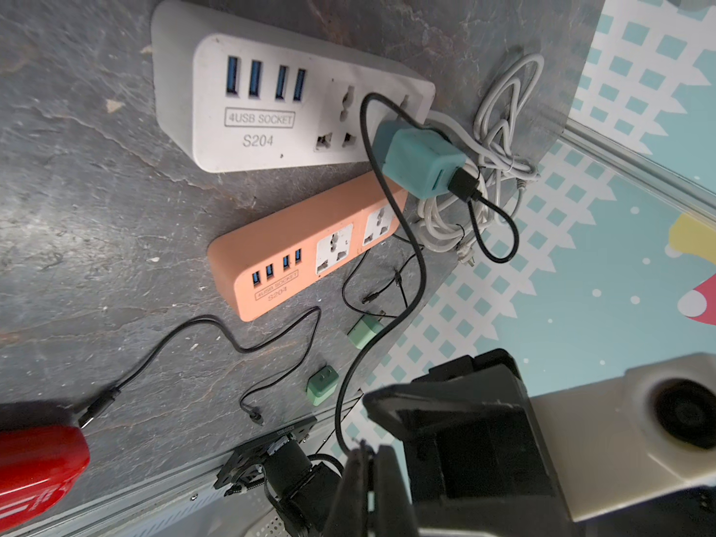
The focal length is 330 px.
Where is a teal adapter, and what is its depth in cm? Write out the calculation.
Position in the image: (418, 159)
Endpoints: (377, 131), (449, 181)
Span in pixels = √((449 − 377)² + (181 − 131)²) = 88 px
Actual span ≈ 5.2 cm
Distance from the camera = focal length × actual span / span in pixels = 330 × 5.2 / 88 = 19.5 cm
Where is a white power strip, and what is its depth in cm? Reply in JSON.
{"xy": [262, 90], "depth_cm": 13.2}
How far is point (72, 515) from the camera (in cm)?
26.3
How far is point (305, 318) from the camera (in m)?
0.347
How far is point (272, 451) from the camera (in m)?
0.490
